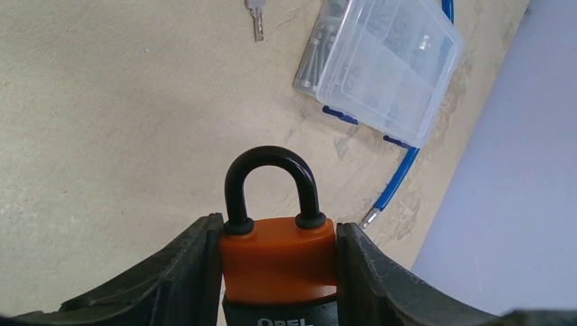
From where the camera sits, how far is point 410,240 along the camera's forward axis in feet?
2.100

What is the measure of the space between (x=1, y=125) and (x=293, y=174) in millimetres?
166

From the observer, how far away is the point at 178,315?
0.284 feet

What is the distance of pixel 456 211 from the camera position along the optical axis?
0.706m

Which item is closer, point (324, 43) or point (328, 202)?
point (324, 43)

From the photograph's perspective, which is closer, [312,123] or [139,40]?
[139,40]

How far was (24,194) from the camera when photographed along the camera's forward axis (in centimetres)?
21.9

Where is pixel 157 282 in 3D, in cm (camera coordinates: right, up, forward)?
(-2.8, -2.6, 8.5)

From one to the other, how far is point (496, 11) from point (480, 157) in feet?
0.838

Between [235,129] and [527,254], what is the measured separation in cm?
56.4

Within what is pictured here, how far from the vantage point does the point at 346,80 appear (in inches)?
12.50

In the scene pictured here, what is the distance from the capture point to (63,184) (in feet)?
0.762

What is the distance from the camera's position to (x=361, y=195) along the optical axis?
1.570 ft

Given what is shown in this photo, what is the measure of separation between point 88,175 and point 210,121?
0.089 m

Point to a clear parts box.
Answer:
[378, 44]

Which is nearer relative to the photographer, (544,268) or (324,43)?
(324,43)

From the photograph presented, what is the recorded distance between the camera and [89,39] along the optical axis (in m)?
0.216

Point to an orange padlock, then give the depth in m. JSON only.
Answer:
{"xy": [278, 262], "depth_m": 0.133}

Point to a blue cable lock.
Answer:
[398, 178]

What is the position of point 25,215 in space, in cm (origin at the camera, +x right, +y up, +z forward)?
(-14.8, -3.0, 22.3)
